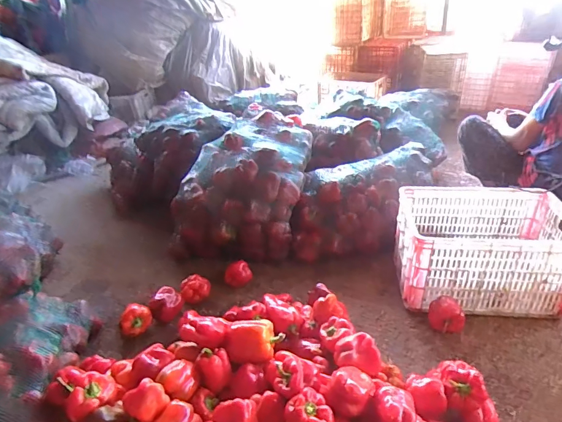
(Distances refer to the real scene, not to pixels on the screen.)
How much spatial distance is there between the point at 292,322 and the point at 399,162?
3.038 ft

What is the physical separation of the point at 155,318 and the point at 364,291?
0.71 m

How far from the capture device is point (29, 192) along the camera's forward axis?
198.7cm

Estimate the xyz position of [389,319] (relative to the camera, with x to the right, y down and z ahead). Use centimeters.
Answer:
(34.5, 34.5, 126.7)

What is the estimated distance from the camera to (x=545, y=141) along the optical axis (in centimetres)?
153.5

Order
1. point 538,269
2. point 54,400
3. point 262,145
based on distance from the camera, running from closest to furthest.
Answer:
1. point 54,400
2. point 538,269
3. point 262,145

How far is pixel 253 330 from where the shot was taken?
1005mm

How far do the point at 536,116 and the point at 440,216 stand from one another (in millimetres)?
570

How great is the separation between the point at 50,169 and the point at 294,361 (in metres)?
2.15

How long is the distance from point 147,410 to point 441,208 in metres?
1.15

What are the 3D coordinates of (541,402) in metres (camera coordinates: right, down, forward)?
(0.666, 0.489, 1.023)

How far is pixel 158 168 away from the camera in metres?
1.81

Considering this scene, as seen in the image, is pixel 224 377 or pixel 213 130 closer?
pixel 224 377

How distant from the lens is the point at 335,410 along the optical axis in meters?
0.83

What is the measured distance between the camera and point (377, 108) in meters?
2.17

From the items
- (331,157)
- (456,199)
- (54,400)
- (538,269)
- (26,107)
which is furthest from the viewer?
(26,107)

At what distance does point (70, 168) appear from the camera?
233.6cm

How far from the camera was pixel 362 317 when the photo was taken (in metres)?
1.27

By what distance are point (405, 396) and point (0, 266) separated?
3.365ft

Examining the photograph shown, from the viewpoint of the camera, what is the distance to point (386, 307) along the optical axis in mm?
1317

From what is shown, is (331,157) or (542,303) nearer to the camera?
(542,303)

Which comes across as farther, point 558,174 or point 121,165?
point 121,165

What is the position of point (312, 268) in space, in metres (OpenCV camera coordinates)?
(0.119, 0.218, 1.501)
